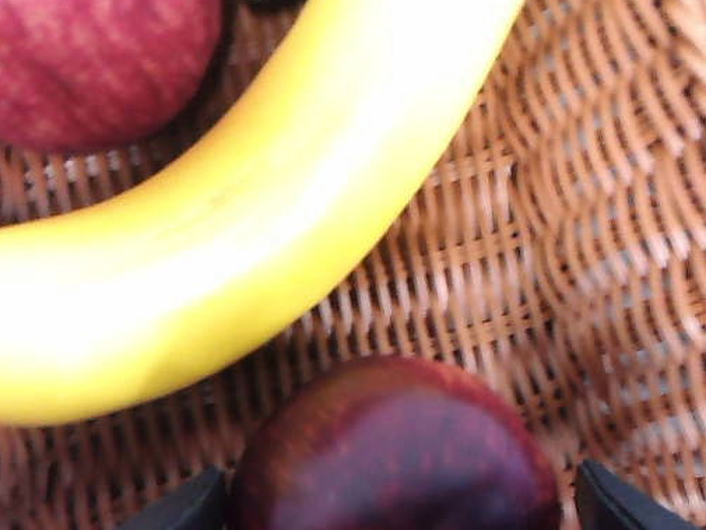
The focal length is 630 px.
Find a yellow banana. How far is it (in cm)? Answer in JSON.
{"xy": [225, 231], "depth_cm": 12.2}
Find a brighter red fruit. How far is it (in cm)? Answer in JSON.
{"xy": [71, 56], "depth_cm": 11.4}
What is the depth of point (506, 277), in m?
0.172
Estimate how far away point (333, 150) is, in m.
0.128
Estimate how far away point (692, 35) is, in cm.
13.1
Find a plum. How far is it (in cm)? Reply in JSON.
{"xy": [393, 511], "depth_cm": 10.1}
